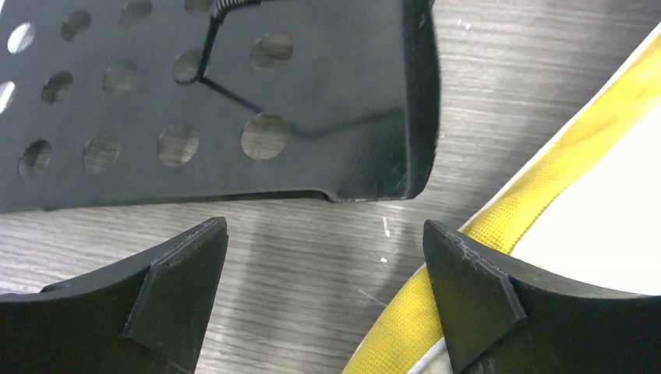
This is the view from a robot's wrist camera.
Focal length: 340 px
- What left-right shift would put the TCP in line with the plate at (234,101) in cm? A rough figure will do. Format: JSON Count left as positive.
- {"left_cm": 4}
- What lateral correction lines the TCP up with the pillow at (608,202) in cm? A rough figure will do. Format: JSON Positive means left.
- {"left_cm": -14}
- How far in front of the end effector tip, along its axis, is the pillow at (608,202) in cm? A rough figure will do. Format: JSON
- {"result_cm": 2}
